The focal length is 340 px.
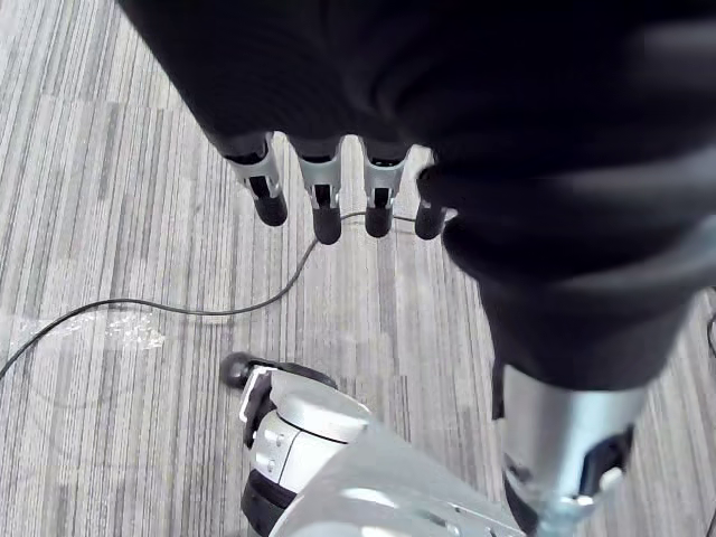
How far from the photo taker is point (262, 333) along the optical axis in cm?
58.3

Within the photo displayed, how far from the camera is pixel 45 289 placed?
1.724ft

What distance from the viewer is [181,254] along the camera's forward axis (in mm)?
576

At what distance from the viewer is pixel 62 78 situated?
0.589 meters

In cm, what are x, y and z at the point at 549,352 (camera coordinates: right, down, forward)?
(3.7, 1.5, 6.8)

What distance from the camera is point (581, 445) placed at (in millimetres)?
87

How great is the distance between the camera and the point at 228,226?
0.599 m

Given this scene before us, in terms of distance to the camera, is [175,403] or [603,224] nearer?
[603,224]

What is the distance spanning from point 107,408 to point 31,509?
0.535ft

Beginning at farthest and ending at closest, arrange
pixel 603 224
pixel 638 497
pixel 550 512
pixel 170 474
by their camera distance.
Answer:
1. pixel 638 497
2. pixel 170 474
3. pixel 550 512
4. pixel 603 224

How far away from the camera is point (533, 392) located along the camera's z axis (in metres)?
0.084

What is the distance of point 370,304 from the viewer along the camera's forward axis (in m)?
0.631

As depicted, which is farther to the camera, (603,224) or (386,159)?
(386,159)

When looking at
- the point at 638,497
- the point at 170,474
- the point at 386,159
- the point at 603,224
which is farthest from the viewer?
the point at 638,497

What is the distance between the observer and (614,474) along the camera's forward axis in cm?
9.3

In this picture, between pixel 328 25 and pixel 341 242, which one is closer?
pixel 328 25

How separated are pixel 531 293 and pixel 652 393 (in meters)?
0.920

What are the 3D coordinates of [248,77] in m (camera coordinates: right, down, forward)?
(-0.024, -0.042, 0.069)

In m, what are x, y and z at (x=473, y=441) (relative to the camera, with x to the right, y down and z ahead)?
(0.197, 0.298, 0.629)

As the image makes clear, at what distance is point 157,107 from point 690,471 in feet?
4.287

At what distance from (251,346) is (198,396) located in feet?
0.357

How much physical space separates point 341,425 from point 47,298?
0.537m

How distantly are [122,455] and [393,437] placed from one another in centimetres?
47.7
